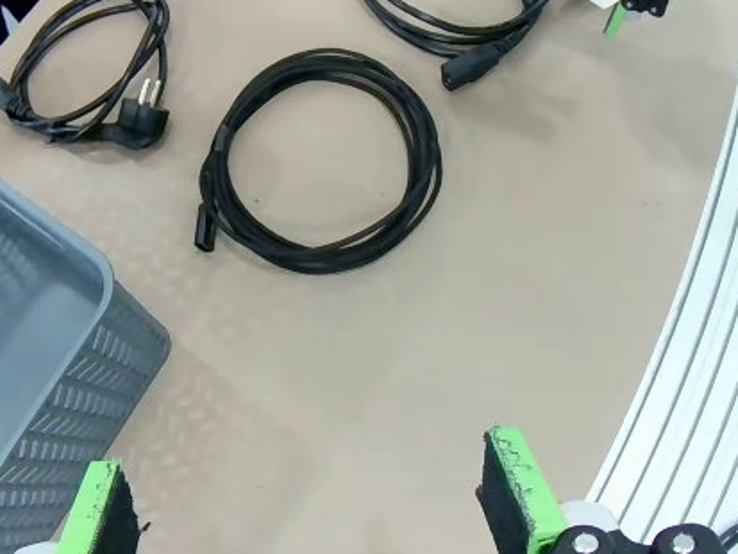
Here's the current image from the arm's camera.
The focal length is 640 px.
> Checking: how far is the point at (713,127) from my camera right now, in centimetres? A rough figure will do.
46cm.
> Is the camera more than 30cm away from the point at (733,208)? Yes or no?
Yes.
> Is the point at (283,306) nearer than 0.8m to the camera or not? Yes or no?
Yes.
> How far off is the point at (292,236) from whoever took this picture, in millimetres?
435mm.
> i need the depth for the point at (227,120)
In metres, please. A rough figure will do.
0.45m.
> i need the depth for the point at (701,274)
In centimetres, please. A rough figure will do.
58cm.
